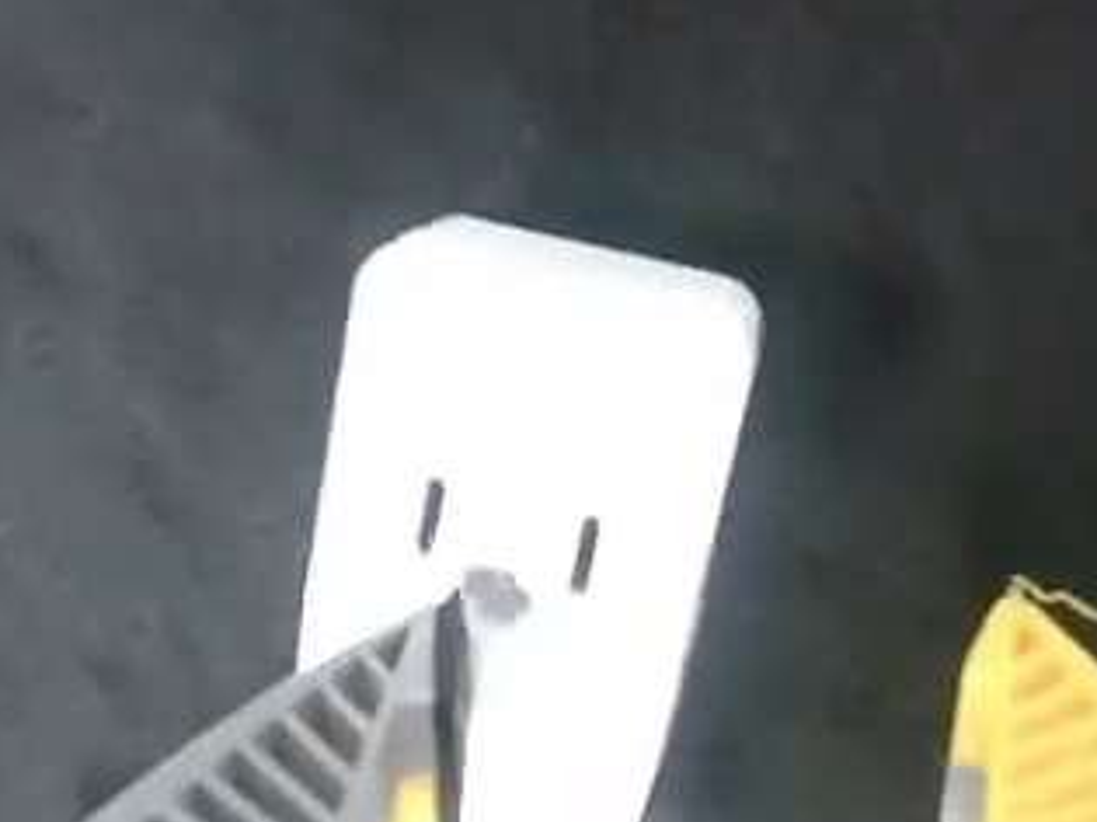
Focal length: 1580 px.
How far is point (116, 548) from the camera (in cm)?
14.6
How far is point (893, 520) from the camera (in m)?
0.136
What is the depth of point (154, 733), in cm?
15.0
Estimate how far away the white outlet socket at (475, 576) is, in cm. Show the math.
Actual size ≈ 3.3 cm
Opposite edges: (314, 540), (695, 627)
Size in the image = √((695 - 314)² + (627 - 540)²) = 391 px
Distance = focal length × actual size / size in the image = 1580 × 3.3 / 391 = 13.3 cm
